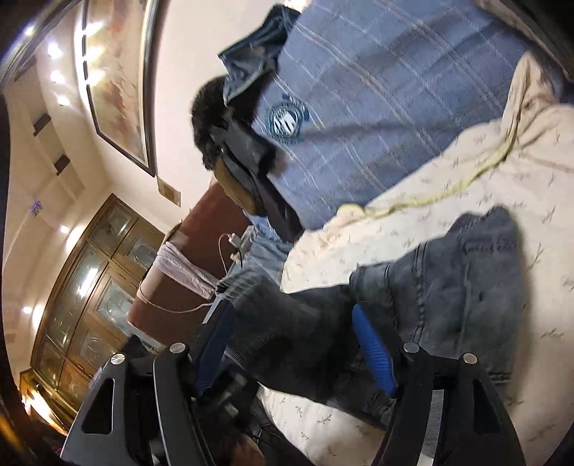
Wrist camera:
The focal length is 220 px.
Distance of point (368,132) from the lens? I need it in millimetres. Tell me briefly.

The camera is 381 millimeters from point (368,132).

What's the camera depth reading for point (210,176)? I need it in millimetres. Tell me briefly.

About 1364 millimeters.

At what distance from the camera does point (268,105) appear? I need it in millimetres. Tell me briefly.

The camera is 512 millimeters from point (268,105).

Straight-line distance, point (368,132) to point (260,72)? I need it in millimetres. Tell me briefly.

approx 318 millimeters

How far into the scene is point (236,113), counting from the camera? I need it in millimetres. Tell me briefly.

Its depth is about 589 millimeters.

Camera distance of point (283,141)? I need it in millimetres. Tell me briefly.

Roughly 558 millimeters.

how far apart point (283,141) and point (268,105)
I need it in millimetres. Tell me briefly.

Just about 113 millimeters.

